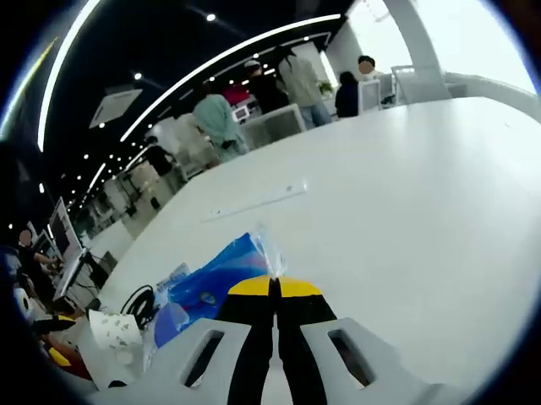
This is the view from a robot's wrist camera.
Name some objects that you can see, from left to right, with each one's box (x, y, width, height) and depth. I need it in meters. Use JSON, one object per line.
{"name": "black coiled cable", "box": [121, 284, 35, 46], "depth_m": 0.245}
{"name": "computer monitor", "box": [233, 105, 17, 17], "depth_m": 2.831}
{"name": "white chair", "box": [241, 104, 65, 45], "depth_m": 1.160}
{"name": "green potted plant", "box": [318, 80, 16, 17], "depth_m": 2.815}
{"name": "white chair", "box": [358, 79, 23, 36], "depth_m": 1.379}

